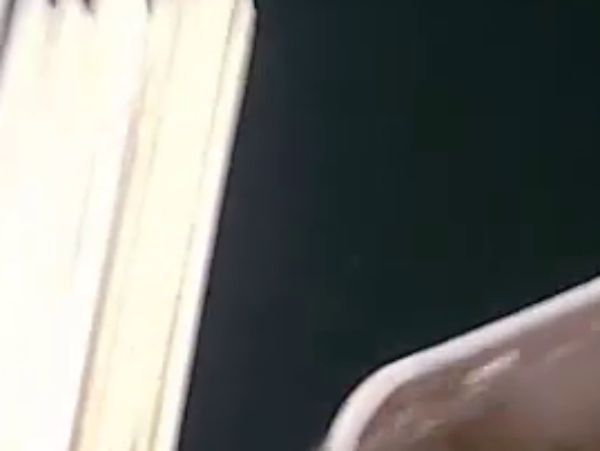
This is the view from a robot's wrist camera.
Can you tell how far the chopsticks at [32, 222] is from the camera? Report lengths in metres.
Roughly 0.301 metres
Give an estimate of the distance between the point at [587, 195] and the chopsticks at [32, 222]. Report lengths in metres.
Roughly 0.173 metres
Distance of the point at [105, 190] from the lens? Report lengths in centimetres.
Roughly 30.8 centimetres
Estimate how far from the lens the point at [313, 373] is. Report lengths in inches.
Roughly 11.9 inches
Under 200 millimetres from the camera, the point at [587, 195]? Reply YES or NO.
NO
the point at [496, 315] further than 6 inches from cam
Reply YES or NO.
YES
